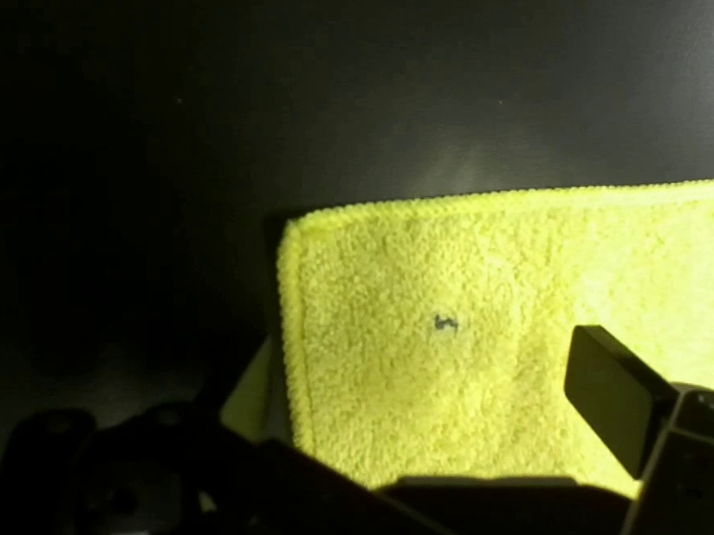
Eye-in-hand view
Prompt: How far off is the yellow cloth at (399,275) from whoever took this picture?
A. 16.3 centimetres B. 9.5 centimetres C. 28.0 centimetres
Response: A. 16.3 centimetres

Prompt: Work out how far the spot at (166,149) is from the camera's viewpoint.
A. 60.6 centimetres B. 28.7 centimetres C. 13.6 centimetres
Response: C. 13.6 centimetres

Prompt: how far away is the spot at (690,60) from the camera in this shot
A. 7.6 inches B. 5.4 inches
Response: A. 7.6 inches

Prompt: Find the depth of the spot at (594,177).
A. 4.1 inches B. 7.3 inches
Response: B. 7.3 inches

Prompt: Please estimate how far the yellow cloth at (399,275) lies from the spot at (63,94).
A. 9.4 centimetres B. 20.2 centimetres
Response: A. 9.4 centimetres

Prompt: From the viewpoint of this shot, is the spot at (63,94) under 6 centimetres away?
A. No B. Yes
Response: A. No

